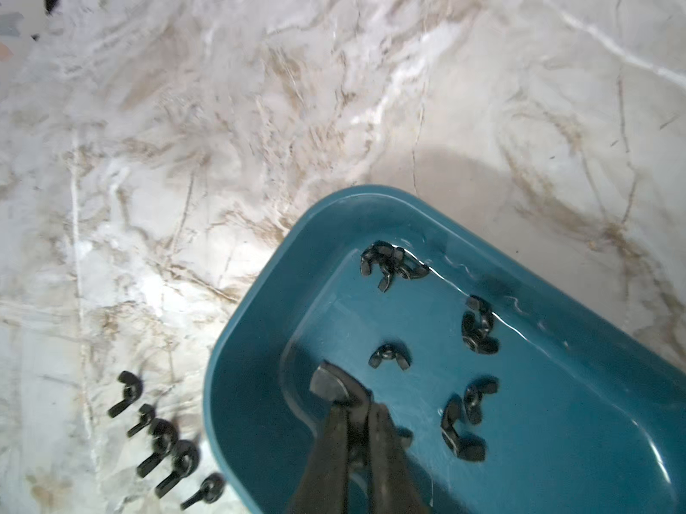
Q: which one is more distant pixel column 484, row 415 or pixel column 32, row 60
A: pixel column 32, row 60
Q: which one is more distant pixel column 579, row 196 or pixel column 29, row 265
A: pixel column 29, row 265
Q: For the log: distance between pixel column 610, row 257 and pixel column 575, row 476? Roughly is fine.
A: around 119 mm
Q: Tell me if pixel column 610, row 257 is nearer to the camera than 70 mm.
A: no
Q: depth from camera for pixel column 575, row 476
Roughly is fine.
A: around 153 mm
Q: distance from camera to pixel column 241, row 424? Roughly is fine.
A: around 169 mm
